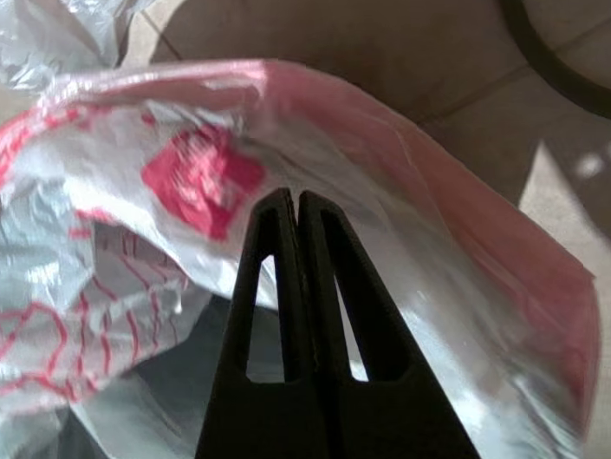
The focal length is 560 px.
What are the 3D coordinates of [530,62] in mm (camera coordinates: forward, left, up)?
(376, -145, 109)

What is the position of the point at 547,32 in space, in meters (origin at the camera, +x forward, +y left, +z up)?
(0.363, -0.150, 0.123)

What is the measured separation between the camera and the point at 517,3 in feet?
1.170

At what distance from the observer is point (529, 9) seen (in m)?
0.357

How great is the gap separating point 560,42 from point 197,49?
249mm

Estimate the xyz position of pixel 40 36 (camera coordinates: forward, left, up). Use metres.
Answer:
(0.352, 0.175, 0.128)

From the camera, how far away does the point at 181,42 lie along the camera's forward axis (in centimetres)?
41.7

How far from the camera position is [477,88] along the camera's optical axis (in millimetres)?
394

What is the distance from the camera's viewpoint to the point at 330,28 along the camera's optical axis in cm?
38.8

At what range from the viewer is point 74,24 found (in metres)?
0.381

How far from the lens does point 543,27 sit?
0.362 metres

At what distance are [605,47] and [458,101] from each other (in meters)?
0.091

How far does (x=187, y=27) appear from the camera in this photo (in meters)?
0.410

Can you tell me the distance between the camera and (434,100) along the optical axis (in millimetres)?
405
